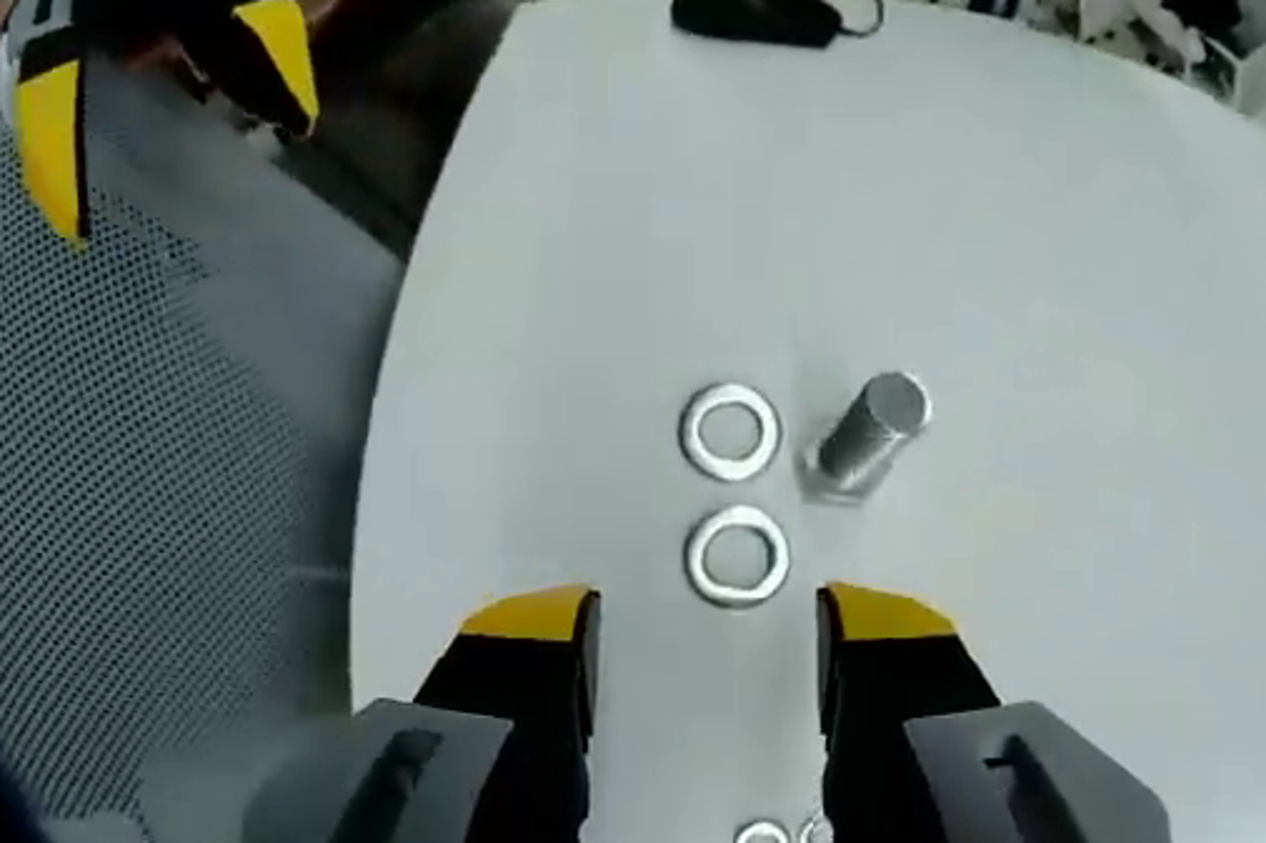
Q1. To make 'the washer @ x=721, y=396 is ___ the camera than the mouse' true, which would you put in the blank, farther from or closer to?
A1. closer to

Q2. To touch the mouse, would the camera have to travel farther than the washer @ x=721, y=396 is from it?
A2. yes

